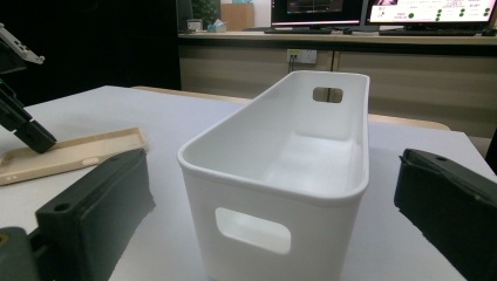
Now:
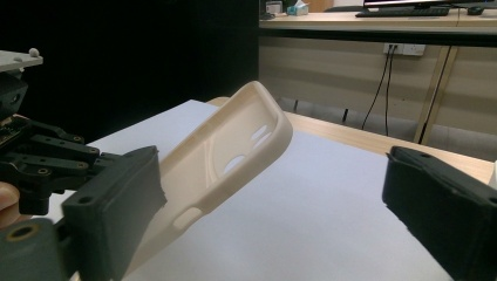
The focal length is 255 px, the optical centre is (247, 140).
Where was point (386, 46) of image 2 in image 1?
[288, 55]
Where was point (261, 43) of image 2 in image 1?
[184, 55]
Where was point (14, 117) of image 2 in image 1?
out of view
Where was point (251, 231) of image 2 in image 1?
[146, 146]
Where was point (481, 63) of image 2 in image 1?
[355, 69]
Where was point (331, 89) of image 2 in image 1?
[249, 95]
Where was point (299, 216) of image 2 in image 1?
[186, 136]
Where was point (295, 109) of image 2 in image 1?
hidden
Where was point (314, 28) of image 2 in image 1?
[226, 38]
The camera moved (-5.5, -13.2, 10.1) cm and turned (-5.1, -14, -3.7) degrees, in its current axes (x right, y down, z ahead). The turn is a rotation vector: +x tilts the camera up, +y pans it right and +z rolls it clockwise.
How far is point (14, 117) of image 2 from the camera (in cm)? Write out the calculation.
Same point in image 1: out of view, so can't triangulate
Depth ≈ 19.4 cm
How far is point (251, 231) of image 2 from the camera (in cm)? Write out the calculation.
Same point in image 1: (146, 146)
Lens distortion: small
Corrected for the turn = (146, 146) rotated by (5.1, 14, 3.7) degrees = (213, 119)
Shift in y = 119 - 231 = -112 px
Pixels from centre = 119 - 140 = -21 px
Depth = (focal length · move down - pixels from centre · move ahead) / shift = (255 · (-13.2) - (-21) · 10.1) / (-112) = (-3366 - (-212.1)) / (-112) = -3153.9 / (-112) = 28.2 cm
